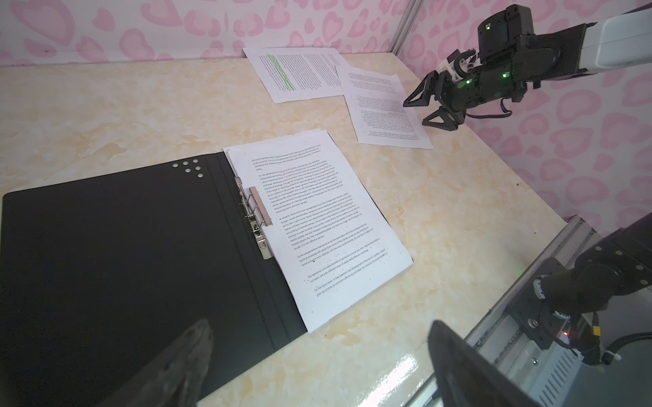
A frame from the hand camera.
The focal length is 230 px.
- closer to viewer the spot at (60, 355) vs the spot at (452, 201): the spot at (60, 355)
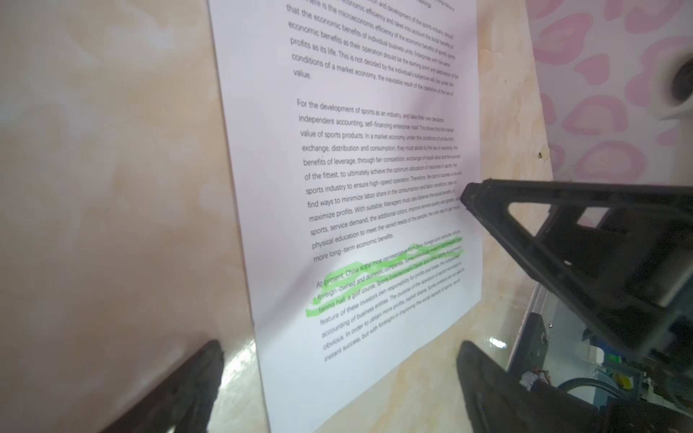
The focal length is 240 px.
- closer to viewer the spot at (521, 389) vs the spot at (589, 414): the spot at (521, 389)
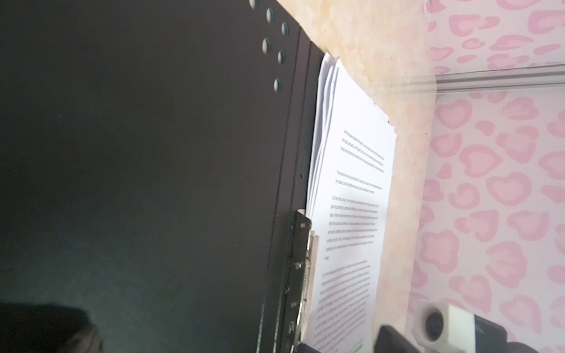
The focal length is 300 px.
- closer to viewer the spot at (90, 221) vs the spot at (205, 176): the spot at (90, 221)
